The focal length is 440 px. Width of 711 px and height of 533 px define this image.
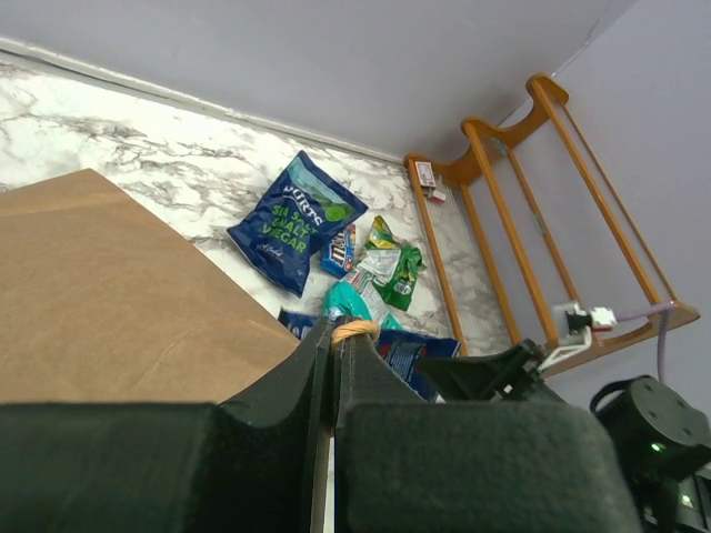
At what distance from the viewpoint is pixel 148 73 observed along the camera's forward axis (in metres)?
0.628

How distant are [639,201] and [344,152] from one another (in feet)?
1.736

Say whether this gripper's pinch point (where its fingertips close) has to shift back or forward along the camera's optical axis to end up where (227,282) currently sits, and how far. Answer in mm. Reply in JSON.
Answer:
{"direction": "forward", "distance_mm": 185}

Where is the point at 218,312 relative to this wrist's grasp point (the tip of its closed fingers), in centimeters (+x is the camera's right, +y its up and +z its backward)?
(-9.3, -1.0, -16.0)

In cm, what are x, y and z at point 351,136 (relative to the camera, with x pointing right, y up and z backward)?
(-1.6, 27.0, -86.2)

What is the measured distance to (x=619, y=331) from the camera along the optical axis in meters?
0.704

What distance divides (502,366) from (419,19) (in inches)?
21.77

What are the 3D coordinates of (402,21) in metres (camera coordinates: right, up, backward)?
(0.067, 0.390, -0.672)

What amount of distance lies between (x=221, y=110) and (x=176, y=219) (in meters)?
0.250

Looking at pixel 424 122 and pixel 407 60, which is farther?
pixel 424 122

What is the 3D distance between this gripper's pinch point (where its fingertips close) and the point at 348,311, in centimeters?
42.9

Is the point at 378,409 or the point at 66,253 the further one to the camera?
the point at 66,253

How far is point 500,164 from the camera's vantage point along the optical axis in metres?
0.919

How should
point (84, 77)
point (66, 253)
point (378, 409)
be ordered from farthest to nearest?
point (84, 77), point (66, 253), point (378, 409)

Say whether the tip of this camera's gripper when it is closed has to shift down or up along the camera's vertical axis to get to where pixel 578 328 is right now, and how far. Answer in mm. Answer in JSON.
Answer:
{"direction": "down", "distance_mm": 32}

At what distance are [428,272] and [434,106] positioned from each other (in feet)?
1.092

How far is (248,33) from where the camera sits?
24.39 inches

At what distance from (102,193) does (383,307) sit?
1.332 ft

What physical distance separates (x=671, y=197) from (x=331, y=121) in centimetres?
59.0

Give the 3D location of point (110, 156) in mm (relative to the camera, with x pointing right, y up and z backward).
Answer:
(-311, 145, -538)

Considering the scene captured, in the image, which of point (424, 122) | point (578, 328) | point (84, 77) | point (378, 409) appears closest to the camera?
point (378, 409)

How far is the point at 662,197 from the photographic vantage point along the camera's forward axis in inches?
27.66

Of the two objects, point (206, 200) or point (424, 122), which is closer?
point (206, 200)

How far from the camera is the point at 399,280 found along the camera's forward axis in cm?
67.8

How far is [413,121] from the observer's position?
2.876 feet

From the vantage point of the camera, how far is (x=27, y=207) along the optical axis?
299mm

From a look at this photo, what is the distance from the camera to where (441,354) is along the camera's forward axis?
19.28 inches
